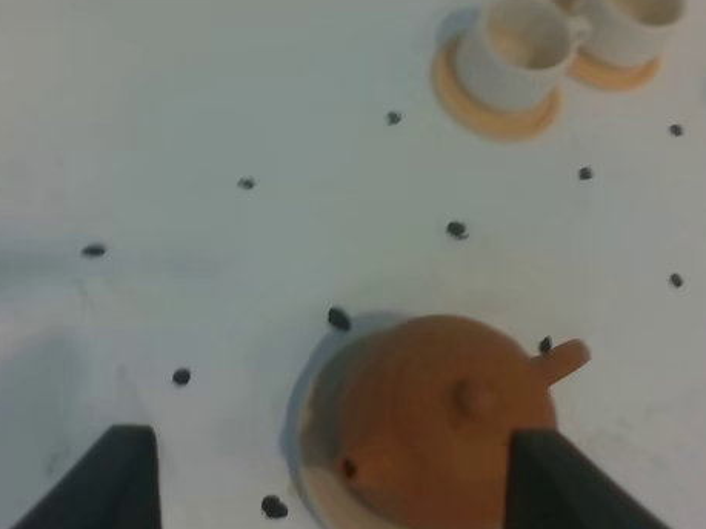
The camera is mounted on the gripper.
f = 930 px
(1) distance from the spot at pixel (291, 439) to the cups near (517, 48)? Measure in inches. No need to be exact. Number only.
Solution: 10
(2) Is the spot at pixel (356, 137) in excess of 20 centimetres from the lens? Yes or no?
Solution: Yes.
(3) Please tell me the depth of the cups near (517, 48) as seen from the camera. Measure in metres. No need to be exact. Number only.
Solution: 0.50
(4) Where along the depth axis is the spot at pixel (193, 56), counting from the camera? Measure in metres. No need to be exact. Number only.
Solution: 0.47
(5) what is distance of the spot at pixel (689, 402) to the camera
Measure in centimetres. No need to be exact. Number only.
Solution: 44
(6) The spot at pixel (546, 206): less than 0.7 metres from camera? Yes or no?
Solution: Yes.
